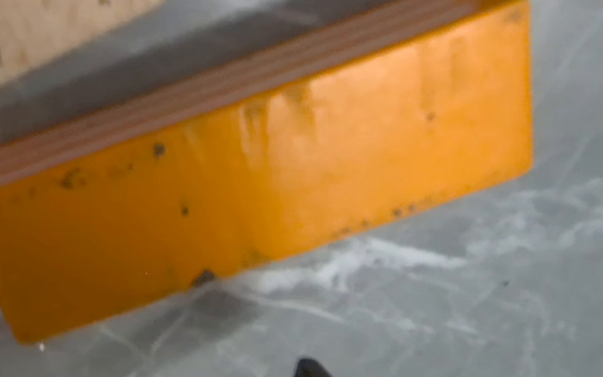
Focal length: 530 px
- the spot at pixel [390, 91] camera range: 3.3in
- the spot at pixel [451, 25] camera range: 3.3in
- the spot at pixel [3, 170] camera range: 2.8in
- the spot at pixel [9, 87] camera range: 2.9in
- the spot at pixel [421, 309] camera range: 5.1in
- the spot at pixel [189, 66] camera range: 3.3in
